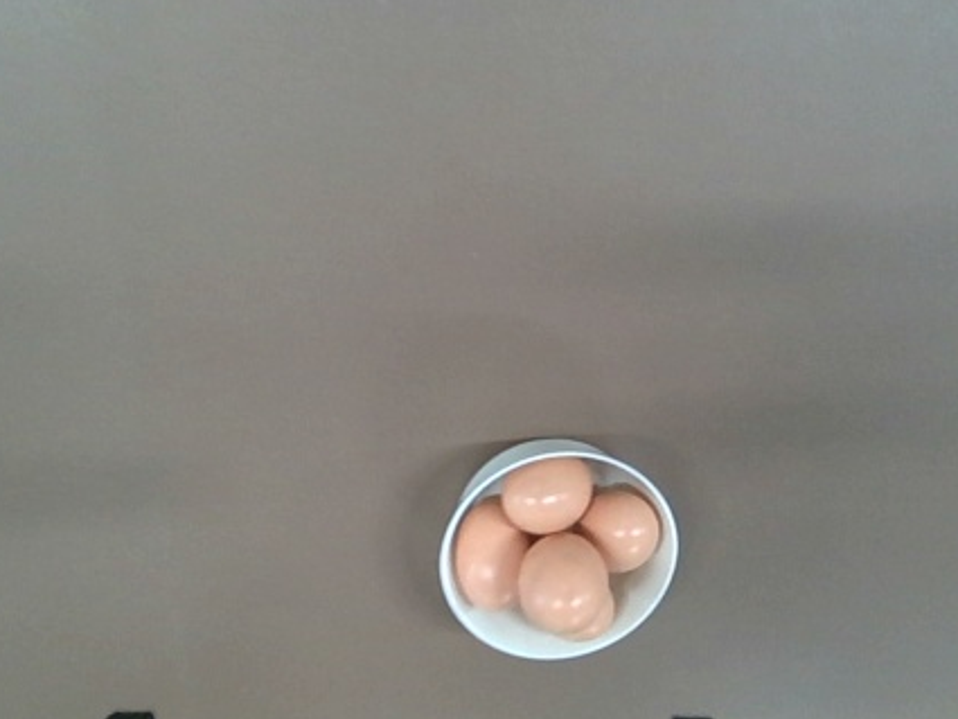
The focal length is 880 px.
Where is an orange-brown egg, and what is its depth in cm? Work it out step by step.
Position in the image: (560, 573)
Opposite edges: (564, 533), (564, 634)
Span in pixels = 634 − 533 = 101 px
True span ≈ 4.8 cm
Distance from the camera = focal length × true span ÷ span in pixels = 880 × 4.8 ÷ 101 = 41.8 cm
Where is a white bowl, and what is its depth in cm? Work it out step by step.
Position in the image: (506, 629)
Opposite edges: (459, 505), (656, 603)
Span in pixels = √((656 − 459)² + (603 − 505)²) = 220 px
True span ≈ 11.4 cm
Distance from the camera = focal length × true span ÷ span in pixels = 880 × 11.4 ÷ 220 = 45.6 cm
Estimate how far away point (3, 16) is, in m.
0.365
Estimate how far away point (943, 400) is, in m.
0.471
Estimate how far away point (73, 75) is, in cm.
37.5
